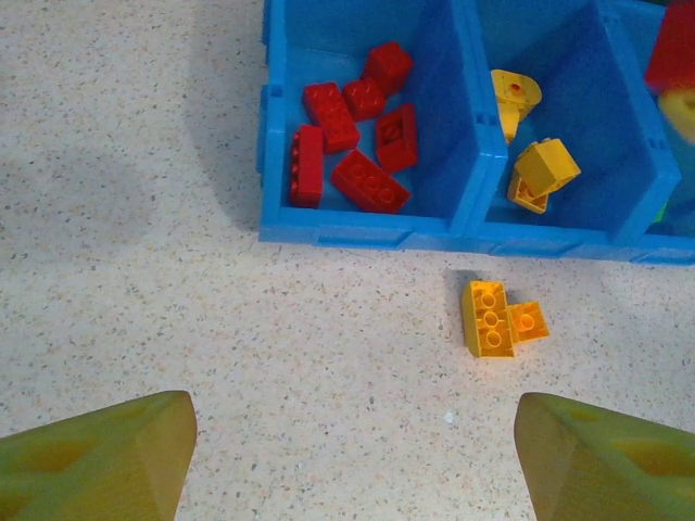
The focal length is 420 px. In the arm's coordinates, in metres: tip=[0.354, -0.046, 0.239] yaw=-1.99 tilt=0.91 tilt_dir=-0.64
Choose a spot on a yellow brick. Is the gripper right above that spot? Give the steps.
Yellow brick: at (483, 299)
Where the gripper would land: (269, 432)
Offset right in the picture ≈ 0.169 m
Offset up in the picture ≈ 0.106 m
Picture right, in the arm's axes = (cos(yaw), sin(yaw)) = (cos(-1.99), sin(-1.99)) = (-0.407, -0.913)
Picture up, in the arm's axes = (-sin(yaw), cos(yaw)) = (0.913, -0.407)
Move = offset right × picture right + offset up × picture up = 0.169 × (-0.407, -0.913) + 0.106 × (0.913, -0.407) = (0.028, -0.197) m
New position = tip + move = (0.354, -0.046) + (0.028, -0.197) = (0.382, -0.243) m
Length of the move = √(0.028² + (-0.197)²) = 0.199 m
Lined up (within 0.02 m)? 0.199 ≥ 0.02, so no
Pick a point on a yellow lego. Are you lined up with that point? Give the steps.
Yellow lego: at (546, 167)
Where the gripper would land: (269, 432)
Offset right in the picture ≈ 0.219 m
Offset up in the picture ≈ 0.216 m
Picture right, in the arm's axes = (cos(yaw), sin(yaw)) = (cos(-1.99), sin(-1.99)) = (-0.407, -0.913)
Picture up, in the arm's axes = (-sin(yaw), cos(yaw)) = (0.913, -0.407)
Move = offset right × picture right + offset up × picture up = 0.219 × (-0.407, -0.913) + 0.216 × (0.913, -0.407) = (0.108, -0.288) m
New position = tip + move = (0.354, -0.046) + (0.108, -0.288) = (0.462, -0.334) m
Length of the move = √(0.108² + (-0.288)²) = 0.308 m
Lined up (within 0.02 m)? 0.308 ≥ 0.02, so no
